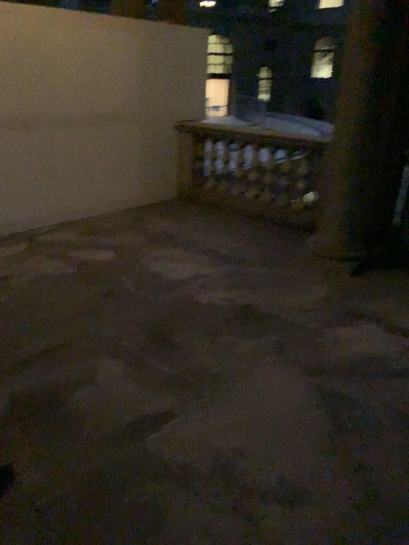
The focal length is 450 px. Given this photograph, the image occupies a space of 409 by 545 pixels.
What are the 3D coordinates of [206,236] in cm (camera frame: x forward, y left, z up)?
(469, -3, 31)

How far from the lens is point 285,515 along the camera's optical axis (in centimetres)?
175

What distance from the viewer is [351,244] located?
163 inches

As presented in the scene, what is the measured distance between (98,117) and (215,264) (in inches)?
87.5

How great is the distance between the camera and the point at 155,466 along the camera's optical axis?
194 centimetres

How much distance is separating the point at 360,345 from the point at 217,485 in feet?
4.80

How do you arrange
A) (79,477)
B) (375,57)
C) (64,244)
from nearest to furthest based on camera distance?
(79,477), (375,57), (64,244)

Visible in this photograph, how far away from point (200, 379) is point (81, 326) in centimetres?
96

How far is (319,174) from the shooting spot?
12.9 ft

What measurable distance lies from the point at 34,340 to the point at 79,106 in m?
2.90

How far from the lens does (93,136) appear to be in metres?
4.96

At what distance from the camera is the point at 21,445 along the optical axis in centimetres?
201

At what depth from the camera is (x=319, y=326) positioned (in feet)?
10.2

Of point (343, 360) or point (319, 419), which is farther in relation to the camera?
point (343, 360)

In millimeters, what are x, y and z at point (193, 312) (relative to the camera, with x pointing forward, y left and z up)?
(3221, 70, -331)

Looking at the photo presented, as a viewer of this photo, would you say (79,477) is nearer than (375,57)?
Yes

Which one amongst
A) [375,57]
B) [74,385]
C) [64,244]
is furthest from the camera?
[64,244]

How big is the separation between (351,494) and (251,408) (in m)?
0.63

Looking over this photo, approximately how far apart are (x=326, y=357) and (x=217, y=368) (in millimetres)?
681

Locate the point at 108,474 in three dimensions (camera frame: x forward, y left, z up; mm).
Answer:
(1883, 396, -869)

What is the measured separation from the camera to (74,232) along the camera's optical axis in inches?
188

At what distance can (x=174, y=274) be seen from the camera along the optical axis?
382cm
